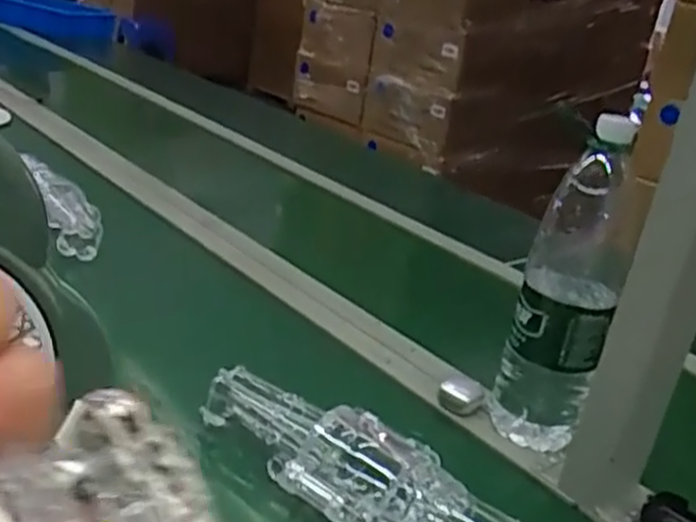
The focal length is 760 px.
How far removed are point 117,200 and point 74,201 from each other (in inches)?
6.71

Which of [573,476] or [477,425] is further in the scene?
[477,425]

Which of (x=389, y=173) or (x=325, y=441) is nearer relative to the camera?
(x=325, y=441)

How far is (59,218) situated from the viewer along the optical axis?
3.407 ft

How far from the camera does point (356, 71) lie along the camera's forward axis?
2800mm

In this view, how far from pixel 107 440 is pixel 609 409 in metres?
0.587

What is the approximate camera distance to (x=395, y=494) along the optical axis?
0.585m

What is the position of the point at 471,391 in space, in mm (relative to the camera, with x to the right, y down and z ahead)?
(132, 140, 817)

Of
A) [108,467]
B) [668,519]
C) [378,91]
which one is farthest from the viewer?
[378,91]

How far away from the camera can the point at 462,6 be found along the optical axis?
233.9 centimetres

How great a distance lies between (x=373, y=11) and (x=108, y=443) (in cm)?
260.2

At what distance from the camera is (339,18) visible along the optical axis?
2697 mm

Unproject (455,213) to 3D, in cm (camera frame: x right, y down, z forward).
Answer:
(24.2, -10.8, 172.0)

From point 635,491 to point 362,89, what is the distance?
2.275 metres

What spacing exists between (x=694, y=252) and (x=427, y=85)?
1998 millimetres

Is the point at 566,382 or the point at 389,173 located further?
the point at 389,173

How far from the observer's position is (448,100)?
2.433 meters

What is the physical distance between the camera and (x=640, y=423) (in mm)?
679

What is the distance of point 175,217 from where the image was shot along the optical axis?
1.228 meters

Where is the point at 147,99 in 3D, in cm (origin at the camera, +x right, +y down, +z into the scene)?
(-53.6, -43.2, 201.2)

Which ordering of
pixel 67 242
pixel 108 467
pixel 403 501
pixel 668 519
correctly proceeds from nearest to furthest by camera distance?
1. pixel 108 467
2. pixel 403 501
3. pixel 668 519
4. pixel 67 242

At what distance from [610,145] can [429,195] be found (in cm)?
115.0

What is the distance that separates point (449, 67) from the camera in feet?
7.913
